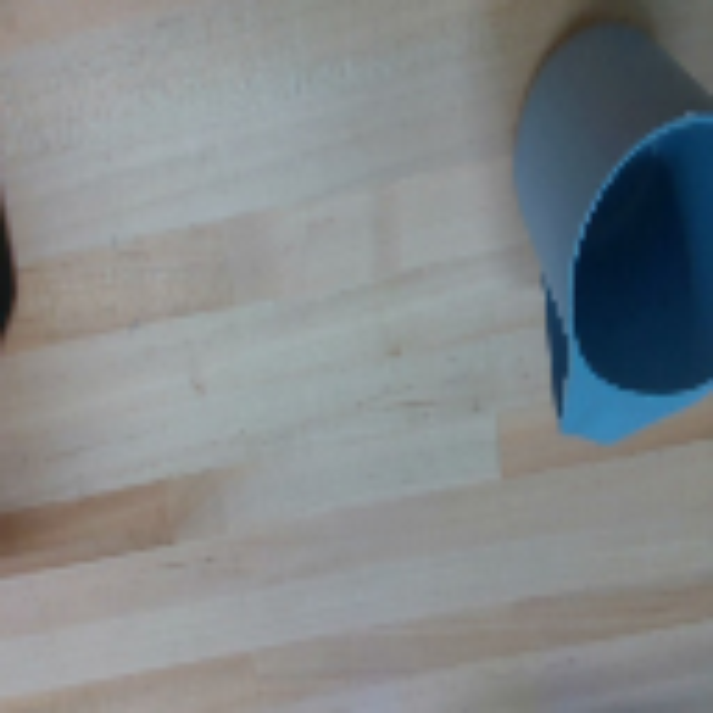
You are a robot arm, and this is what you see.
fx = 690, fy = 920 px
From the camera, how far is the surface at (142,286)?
34.4 centimetres

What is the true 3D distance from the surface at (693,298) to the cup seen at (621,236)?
5.0 centimetres

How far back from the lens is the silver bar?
not visible

